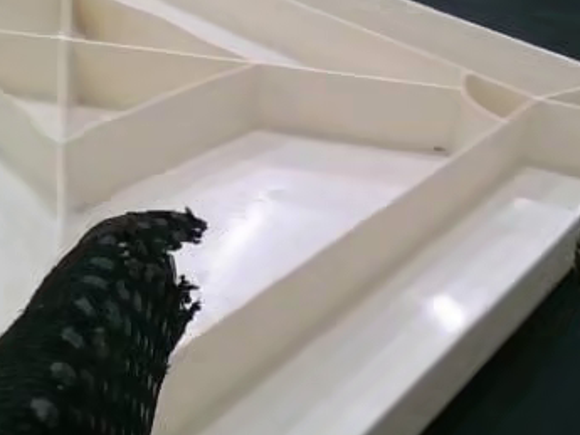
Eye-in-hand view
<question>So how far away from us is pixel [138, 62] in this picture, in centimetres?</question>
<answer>About 27.8 centimetres</answer>
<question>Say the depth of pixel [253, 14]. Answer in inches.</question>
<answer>About 13.7 inches</answer>
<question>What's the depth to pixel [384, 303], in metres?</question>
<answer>About 0.205 metres</answer>
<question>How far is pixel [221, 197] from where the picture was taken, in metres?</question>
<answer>About 0.242 metres</answer>
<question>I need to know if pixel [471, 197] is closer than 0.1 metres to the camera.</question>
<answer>No</answer>
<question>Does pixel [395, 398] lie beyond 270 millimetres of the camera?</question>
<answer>No</answer>
